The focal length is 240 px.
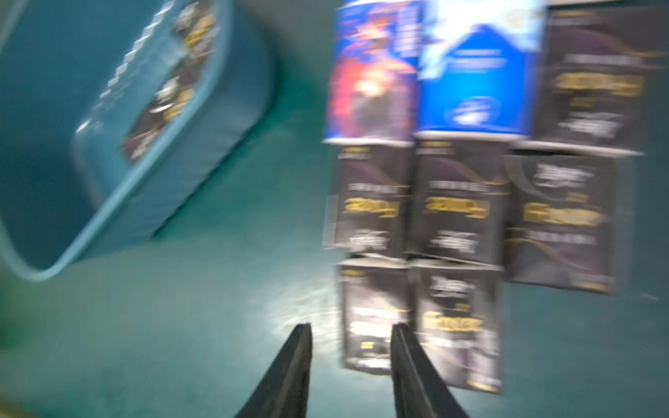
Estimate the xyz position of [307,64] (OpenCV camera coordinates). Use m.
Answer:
(-0.020, -0.102, 0.183)

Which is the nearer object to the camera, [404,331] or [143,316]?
[404,331]

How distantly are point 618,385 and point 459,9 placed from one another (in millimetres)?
211

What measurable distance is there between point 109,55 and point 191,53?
0.106 m

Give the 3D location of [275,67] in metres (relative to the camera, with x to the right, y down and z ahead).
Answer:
(-0.046, -0.104, 0.190)

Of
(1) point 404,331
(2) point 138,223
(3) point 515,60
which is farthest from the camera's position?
(2) point 138,223

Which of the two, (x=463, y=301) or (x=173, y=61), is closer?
(x=463, y=301)

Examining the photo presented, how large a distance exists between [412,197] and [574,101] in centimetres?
9.5

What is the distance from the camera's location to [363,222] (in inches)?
5.86

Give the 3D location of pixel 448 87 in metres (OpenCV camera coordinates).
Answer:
(0.063, -0.062, 0.130)

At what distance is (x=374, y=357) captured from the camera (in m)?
0.146

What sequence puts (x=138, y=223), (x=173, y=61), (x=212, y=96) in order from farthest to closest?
1. (x=173, y=61)
2. (x=138, y=223)
3. (x=212, y=96)

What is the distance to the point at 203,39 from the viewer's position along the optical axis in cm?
19.9

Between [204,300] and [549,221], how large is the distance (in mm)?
252

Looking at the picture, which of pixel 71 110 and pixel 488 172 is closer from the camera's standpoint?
pixel 488 172

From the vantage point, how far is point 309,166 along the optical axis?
185mm

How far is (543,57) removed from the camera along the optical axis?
128mm

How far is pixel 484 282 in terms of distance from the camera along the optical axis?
130 millimetres

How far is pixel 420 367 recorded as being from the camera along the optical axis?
0.240 feet

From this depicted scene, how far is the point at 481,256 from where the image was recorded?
0.130m

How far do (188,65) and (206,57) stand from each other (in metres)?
0.022

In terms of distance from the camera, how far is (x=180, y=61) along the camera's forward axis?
21.5cm

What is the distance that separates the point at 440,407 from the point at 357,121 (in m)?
0.128
